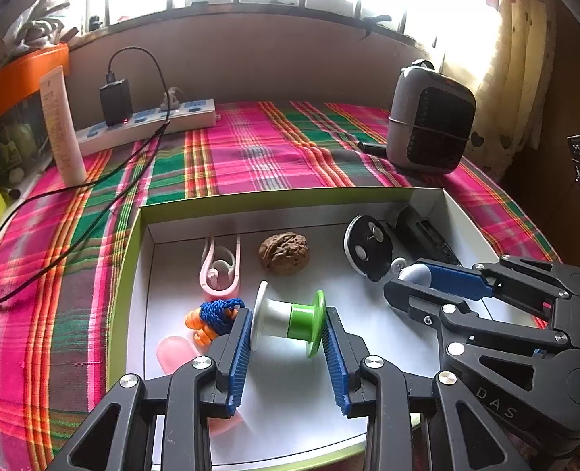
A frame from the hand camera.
<question>How much is the distance from pixel (219,254) to pixel (207,134) in mm? Roughly is fine. Number only.</question>
<answer>220</answer>
<question>Checking: how far is pixel (367,238) from my camera right now in mm? Roughly is fine. Number only.</question>
<answer>149</answer>
<question>Measure how far pixel (412,196) and pixel (367,238) are from each other. I need it in mm. Roughly is fine. Number only.</question>
<answer>73</answer>
<question>Pixel (207,134) vs pixel (265,56): is the first one farther from the camera?</question>
<answer>no</answer>
